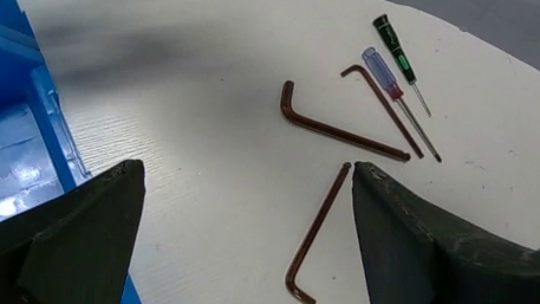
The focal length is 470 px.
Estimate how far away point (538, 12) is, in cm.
26.6
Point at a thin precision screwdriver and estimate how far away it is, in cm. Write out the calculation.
Location: (375, 62)
Edges: (366, 49), (441, 161)
Apparent size = √((441 − 366)² + (161 − 49)²) = 135 px
Actual size ≈ 17.3 cm
Depth = focal length × actual size / apparent size = 470 × 17.3 / 135 = 60.2 cm
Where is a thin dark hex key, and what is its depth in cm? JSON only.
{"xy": [293, 289], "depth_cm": 46.5}
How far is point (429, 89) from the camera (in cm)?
62.5
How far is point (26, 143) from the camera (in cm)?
41.2
